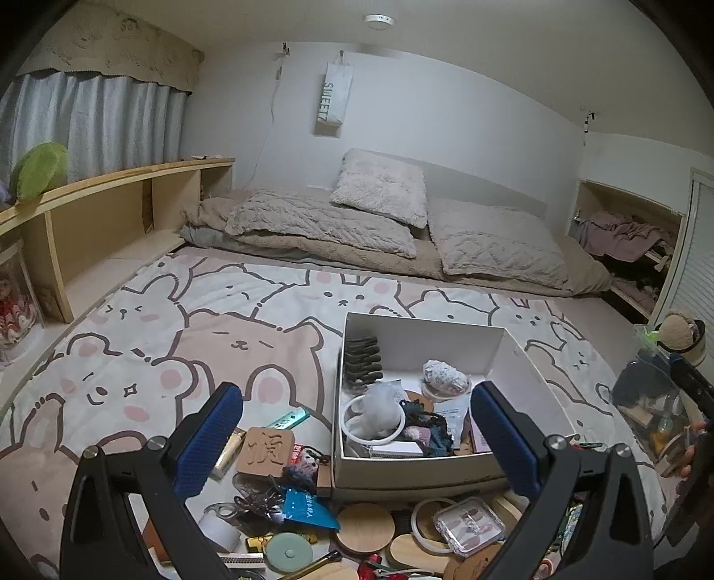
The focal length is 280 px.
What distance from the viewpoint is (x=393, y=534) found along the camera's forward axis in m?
0.224

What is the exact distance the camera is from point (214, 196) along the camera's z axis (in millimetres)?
1178

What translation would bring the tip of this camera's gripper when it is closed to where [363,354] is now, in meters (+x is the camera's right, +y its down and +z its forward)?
(0.017, 0.044, 0.313)

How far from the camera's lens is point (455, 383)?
430 mm

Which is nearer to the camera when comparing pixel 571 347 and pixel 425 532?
pixel 425 532

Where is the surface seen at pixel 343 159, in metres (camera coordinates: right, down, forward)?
(-0.050, -0.691, 1.161)

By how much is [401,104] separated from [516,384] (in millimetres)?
1243

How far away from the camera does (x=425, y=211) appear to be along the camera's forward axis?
1.052 metres

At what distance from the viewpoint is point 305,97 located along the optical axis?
990 mm

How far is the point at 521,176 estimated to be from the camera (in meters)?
1.171

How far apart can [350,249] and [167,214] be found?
2.566ft

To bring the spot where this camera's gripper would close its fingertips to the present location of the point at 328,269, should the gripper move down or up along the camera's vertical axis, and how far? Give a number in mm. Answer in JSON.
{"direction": "up", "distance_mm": 151}

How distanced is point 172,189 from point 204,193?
33.0 cm

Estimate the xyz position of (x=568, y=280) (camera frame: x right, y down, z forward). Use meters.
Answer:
(0.992, -0.118, 0.979)

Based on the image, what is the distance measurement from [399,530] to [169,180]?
4.081 ft

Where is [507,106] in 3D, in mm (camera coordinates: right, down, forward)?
(800, -1039, 973)

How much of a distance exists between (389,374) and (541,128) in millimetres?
1570

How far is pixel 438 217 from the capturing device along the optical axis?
1.095 metres

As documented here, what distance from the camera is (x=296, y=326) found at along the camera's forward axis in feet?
1.941

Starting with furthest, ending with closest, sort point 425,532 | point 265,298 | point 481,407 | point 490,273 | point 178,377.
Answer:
point 490,273 > point 265,298 > point 178,377 > point 425,532 > point 481,407

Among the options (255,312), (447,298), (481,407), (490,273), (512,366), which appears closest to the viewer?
(481,407)

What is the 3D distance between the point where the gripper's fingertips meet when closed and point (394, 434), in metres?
0.214

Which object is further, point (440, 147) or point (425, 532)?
point (440, 147)

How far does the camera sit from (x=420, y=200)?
1043 millimetres

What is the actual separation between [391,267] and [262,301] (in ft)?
1.516

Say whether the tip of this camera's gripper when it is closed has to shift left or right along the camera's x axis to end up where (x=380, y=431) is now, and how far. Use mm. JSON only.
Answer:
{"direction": "right", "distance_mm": 33}
